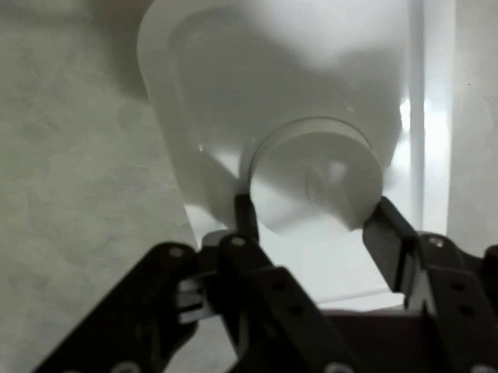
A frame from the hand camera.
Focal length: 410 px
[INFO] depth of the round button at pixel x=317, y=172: 15.3 cm
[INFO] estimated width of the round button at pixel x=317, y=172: 5.0 cm
